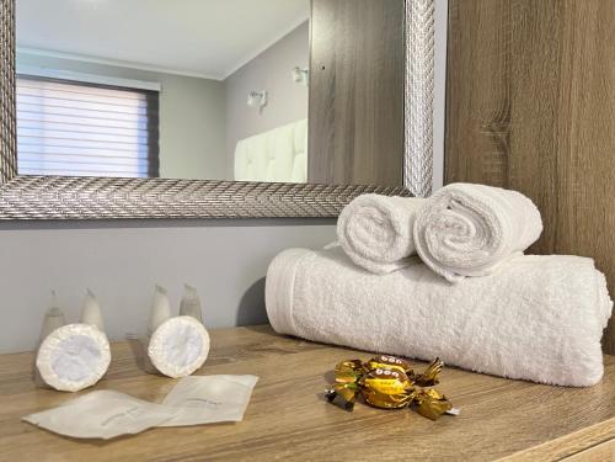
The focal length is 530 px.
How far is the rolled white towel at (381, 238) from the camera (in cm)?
69.9
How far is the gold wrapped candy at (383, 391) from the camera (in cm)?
52.5
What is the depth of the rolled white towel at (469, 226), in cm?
63.1
